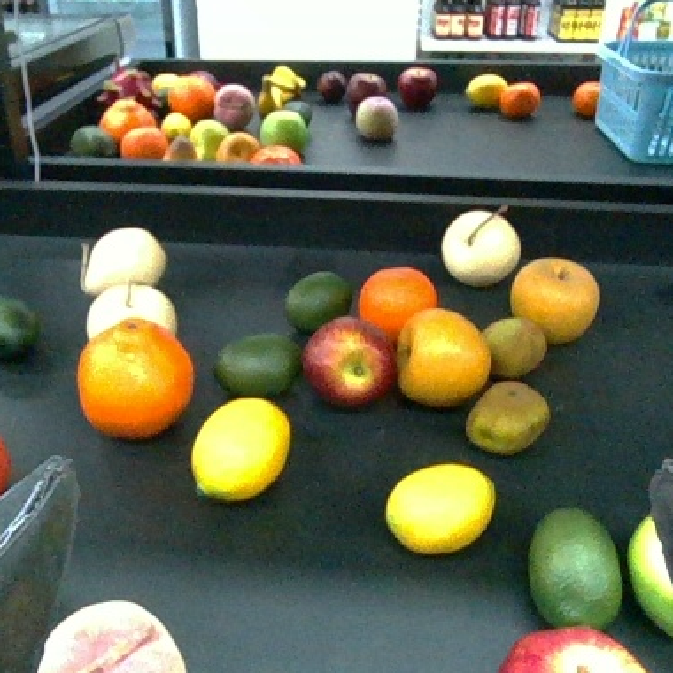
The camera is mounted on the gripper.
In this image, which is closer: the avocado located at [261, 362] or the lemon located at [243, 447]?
the lemon
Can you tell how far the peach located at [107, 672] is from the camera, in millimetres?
About 362 millimetres from the camera.
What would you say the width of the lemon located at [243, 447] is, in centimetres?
About 8.1 centimetres, judging by the image.
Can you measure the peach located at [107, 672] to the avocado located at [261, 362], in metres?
0.358 metres or so.
